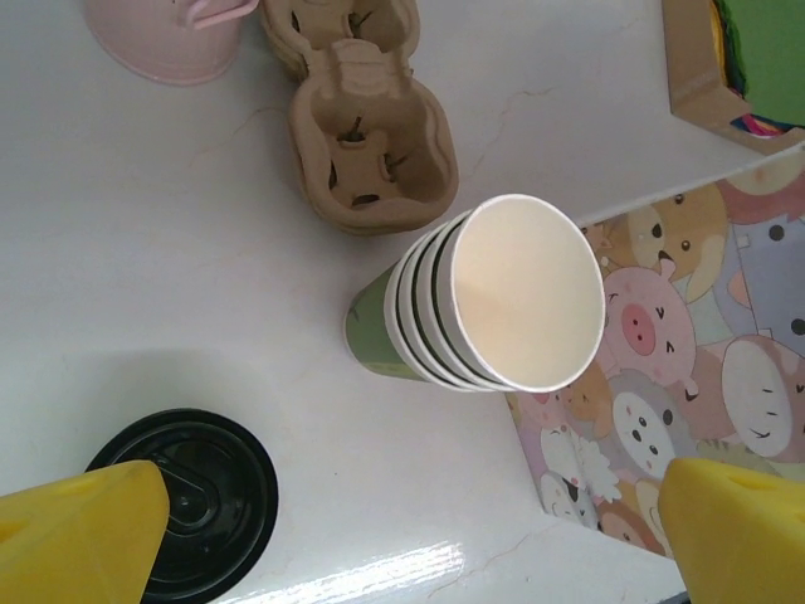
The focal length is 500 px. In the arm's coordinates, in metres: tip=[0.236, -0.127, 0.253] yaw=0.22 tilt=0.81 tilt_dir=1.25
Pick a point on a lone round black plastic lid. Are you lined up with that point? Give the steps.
Lone round black plastic lid: at (201, 498)
Spot straight below the gripper: (244, 440)
Gap right in the picture ≈ -0.017 m
Gap up in the picture ≈ -0.029 m
Picture right, in the arm's axes = (cos(yaw), sin(yaw)) = (cos(0.22), sin(0.22)) = (0.976, 0.218)
Picture up, in the arm's axes = (-sin(yaw), cos(yaw)) = (-0.218, 0.976)
Move = gap right × picture right + gap up × picture up = -0.017 × (0.976, 0.218) + (-0.029) × (-0.218, 0.976) = (-0.010, -0.032) m
New position = tip + move = (0.236, -0.127) + (-0.010, -0.032) = (0.226, -0.159) m
Distance to move = √((-0.010)² + (-0.032)²) = 0.034 m
Lined up (within 0.02 m)? 0.034 ≥ 0.02, so no
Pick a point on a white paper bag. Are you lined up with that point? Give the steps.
White paper bag: at (706, 351)
Spot straight below the gripper: (244, 440)
Gap right in the picture ≈ 0.184 m
Gap up in the picture ≈ 0.039 m
Picture right, in the arm's axes = (cos(yaw), sin(yaw)) = (cos(0.22), sin(0.22)) = (0.976, 0.218)
Picture up, in the arm's axes = (-sin(yaw), cos(yaw)) = (-0.218, 0.976)
Move = gap right × picture right + gap up × picture up = 0.184 × (0.976, 0.218) + 0.039 × (-0.218, 0.976) = (0.171, 0.078) m
New position = tip + move = (0.236, -0.127) + (0.171, 0.078) = (0.407, -0.049) m
Distance to move = √(0.171² + 0.078²) = 0.188 m
Lined up (within 0.02 m)? 0.188 ≥ 0.02, so no
